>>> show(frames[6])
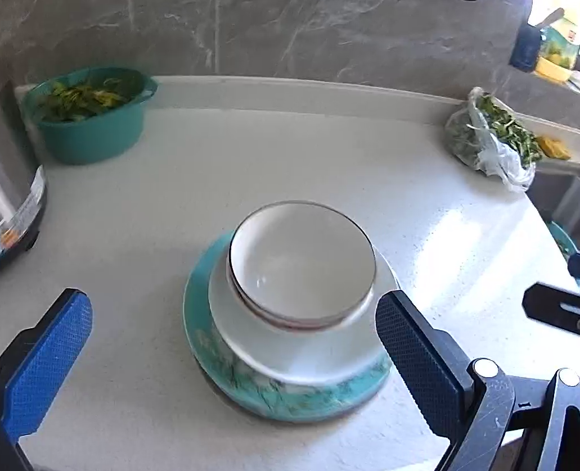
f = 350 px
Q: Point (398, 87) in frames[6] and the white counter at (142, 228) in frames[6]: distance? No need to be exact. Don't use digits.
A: fifty-two centimetres
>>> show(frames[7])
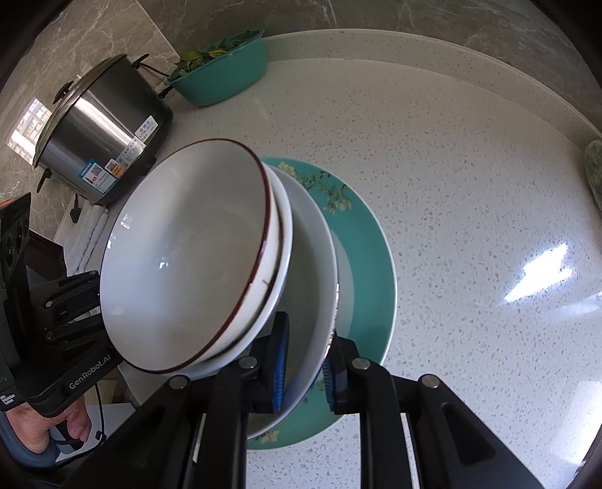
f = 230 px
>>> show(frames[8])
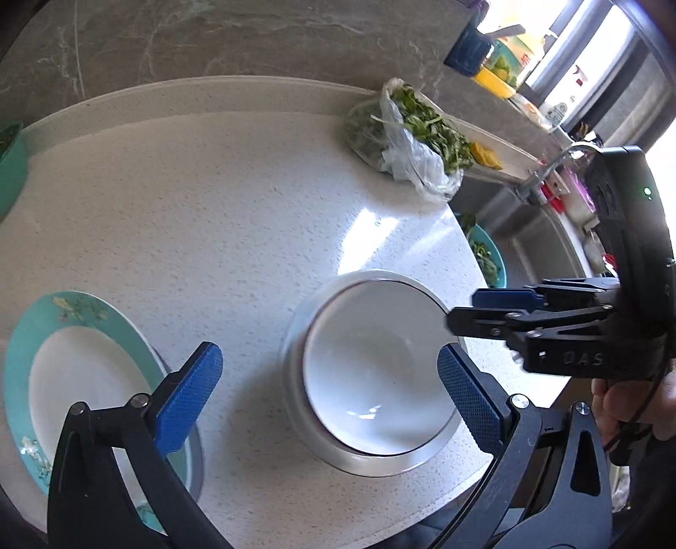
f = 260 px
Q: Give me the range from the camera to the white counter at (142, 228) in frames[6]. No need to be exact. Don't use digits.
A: thirty-eight centimetres
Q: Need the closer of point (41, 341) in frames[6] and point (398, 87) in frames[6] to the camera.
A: point (41, 341) in frames[6]
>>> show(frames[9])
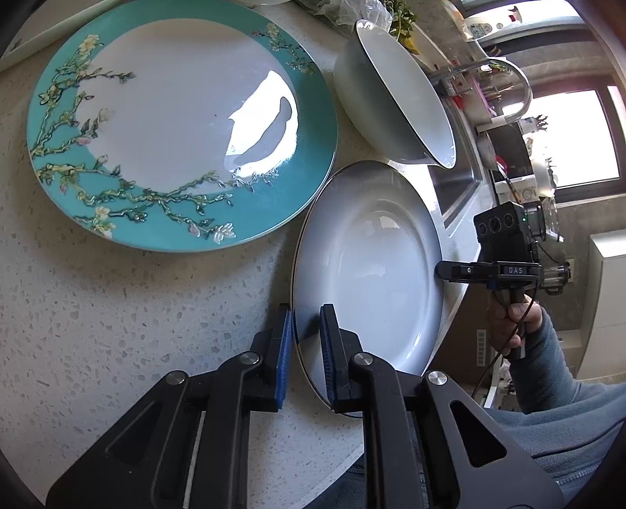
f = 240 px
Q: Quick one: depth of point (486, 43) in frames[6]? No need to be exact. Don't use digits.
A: fifty-six centimetres
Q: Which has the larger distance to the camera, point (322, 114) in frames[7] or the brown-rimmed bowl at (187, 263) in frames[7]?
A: point (322, 114) in frames[7]
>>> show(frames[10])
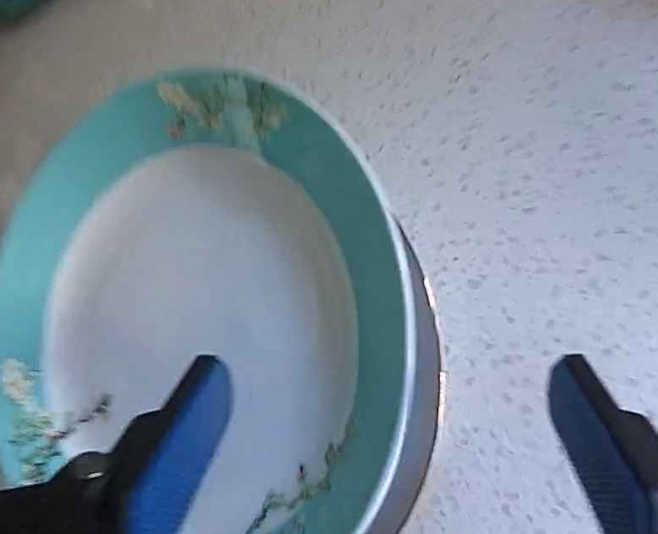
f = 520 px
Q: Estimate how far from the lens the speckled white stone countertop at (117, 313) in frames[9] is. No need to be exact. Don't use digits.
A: nine centimetres
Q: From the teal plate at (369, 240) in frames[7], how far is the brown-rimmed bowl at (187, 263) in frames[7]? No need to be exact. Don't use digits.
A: twelve centimetres
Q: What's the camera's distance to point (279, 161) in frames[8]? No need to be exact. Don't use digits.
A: thirty-five centimetres
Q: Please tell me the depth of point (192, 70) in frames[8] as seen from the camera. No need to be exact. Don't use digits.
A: twenty-nine centimetres
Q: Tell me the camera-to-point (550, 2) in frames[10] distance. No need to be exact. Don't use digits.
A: twenty-one centimetres
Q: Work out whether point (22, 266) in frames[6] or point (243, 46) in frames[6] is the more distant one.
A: point (243, 46) in frames[6]
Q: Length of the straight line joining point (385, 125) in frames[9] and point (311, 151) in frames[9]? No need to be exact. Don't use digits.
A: seven centimetres
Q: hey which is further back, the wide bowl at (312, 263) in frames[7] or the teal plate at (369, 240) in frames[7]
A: the teal plate
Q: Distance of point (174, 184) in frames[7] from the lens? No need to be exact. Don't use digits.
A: thirteen centimetres
